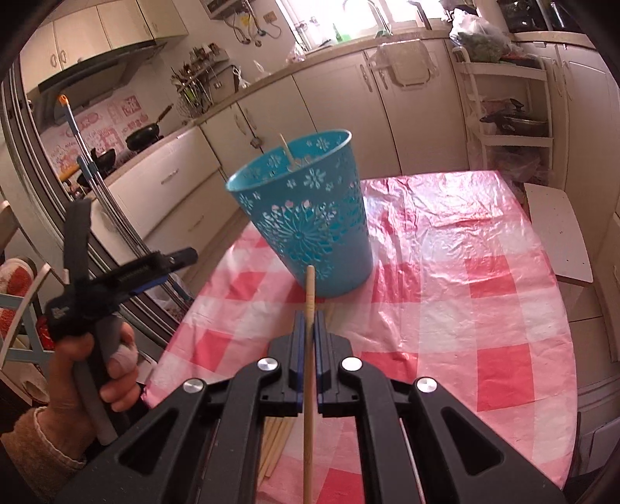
(1) Could you tell me how far apart the spot at pixel (x=364, y=316) and the spot at pixel (x=267, y=109) really are?
Solution: 123.2 centimeters
(2) Could you tell me how far apart the spot at pixel (x=136, y=96) and the spot at pixel (x=208, y=100) really are?
Solution: 67.3 centimeters
(3) Could you tell me how far apart the spot at pixel (x=187, y=155) and the spot at pixel (x=195, y=275) really are?
Solution: 73.0 centimeters
(4) Estimate how far from the lens the spot at pixel (x=136, y=96) is.
Solution: 120.3 centimeters
(5) Is the gap between the camera and the spot at pixel (x=187, y=155) smaller than 200 centimeters? Yes or no?
Solution: yes
(6) Compute the depth of the spot at pixel (x=335, y=376) in camera coordinates.
Solution: 7.5 centimeters
(7) Judging by depth only, is the spot at pixel (x=195, y=275) nearer to the viewer than the spot at pixel (x=364, y=316)? Yes or no?
Solution: no
